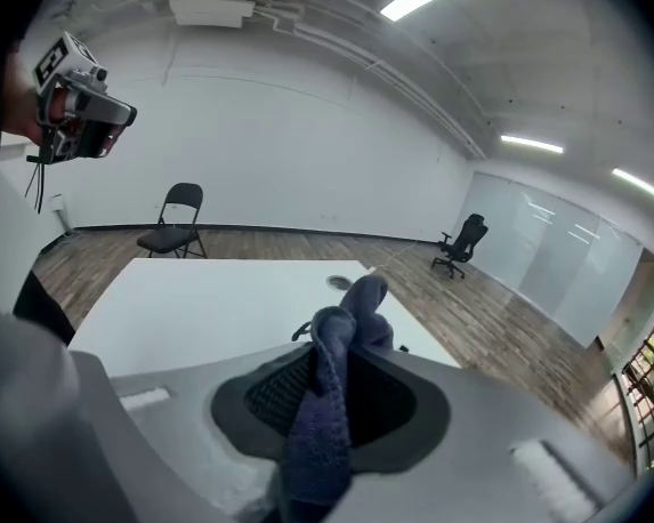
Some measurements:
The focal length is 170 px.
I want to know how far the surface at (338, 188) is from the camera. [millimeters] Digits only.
2623
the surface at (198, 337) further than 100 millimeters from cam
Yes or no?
yes
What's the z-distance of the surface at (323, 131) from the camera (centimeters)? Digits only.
210.4
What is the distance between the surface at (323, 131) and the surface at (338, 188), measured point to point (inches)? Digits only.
34.8
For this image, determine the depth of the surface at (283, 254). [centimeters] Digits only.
206.0
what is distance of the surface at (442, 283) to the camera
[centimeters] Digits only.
216.2
